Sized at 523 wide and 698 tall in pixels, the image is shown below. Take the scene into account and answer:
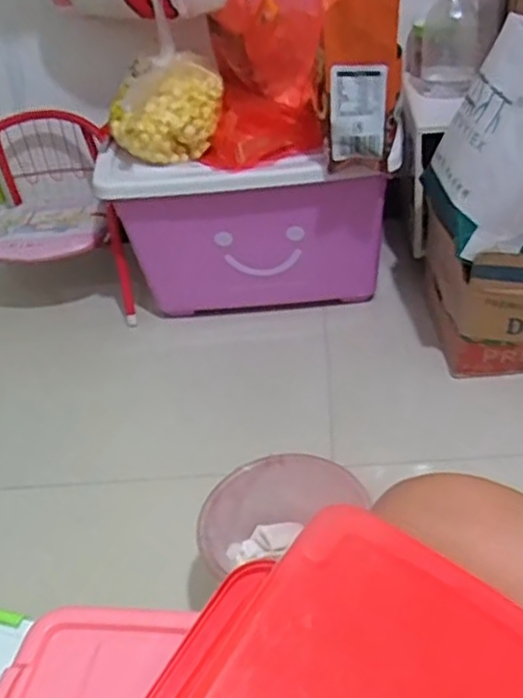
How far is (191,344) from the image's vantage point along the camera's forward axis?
1537 millimetres

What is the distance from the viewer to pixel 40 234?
1573 millimetres

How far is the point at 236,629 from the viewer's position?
43.9 cm

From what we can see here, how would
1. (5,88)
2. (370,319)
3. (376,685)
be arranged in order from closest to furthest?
(376,685), (370,319), (5,88)

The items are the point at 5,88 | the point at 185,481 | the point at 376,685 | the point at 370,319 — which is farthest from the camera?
the point at 5,88

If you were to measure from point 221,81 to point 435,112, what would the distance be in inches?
17.12

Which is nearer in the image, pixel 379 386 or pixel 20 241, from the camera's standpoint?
pixel 379 386

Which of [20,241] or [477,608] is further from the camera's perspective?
[20,241]

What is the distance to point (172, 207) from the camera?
1.374m

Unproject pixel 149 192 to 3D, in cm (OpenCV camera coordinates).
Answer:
(-20.7, -28.8, 135.0)

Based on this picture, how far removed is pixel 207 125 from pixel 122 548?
0.793 m

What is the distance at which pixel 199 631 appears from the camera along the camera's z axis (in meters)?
0.448

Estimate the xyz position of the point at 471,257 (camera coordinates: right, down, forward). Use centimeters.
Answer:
(34.0, -14.3, 111.9)

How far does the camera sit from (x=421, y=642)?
0.310 metres

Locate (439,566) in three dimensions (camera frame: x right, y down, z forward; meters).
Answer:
(0.088, 0.108, 0.332)

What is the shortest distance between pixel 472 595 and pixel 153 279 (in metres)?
1.278

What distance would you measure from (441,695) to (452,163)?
3.236ft

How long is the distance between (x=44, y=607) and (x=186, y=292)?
727mm

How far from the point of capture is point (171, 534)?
111.4 cm

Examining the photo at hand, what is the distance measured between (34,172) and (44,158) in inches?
1.67

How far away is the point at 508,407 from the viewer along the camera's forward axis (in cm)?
117.8

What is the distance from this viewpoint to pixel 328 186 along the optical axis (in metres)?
1.296

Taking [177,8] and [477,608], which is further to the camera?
[177,8]
